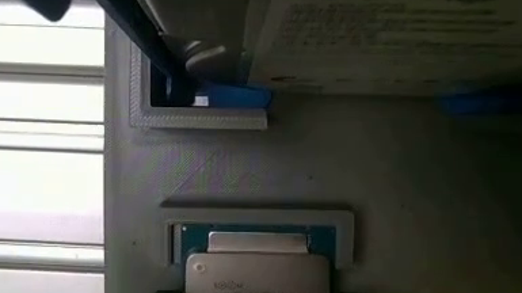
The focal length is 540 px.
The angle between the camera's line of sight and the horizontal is 87°.
